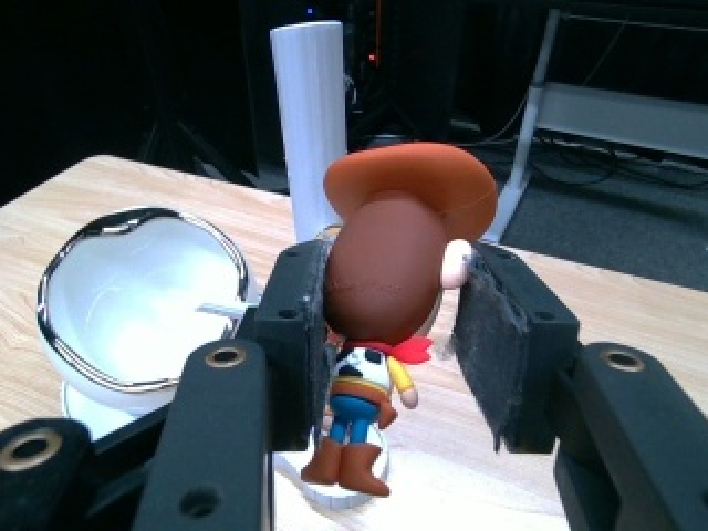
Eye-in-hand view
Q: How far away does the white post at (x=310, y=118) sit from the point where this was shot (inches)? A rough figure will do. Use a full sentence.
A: In this image, the depth of the white post at (x=310, y=118) is roughly 5 inches.
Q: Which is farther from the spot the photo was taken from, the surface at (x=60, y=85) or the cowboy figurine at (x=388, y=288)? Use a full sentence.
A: In terms of distance to the camera, between the surface at (x=60, y=85) and the cowboy figurine at (x=388, y=288) the larger belongs to the surface at (x=60, y=85).
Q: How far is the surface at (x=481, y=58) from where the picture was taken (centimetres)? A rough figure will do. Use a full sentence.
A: The depth of the surface at (x=481, y=58) is 184 centimetres.
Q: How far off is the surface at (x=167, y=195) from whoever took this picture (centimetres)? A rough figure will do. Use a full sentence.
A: The depth of the surface at (x=167, y=195) is 56 centimetres.
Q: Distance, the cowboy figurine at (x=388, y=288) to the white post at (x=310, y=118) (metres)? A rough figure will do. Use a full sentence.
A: The straight-line distance between the cowboy figurine at (x=388, y=288) and the white post at (x=310, y=118) is 0.06 metres.
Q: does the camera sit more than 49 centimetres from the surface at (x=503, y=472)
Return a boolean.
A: false
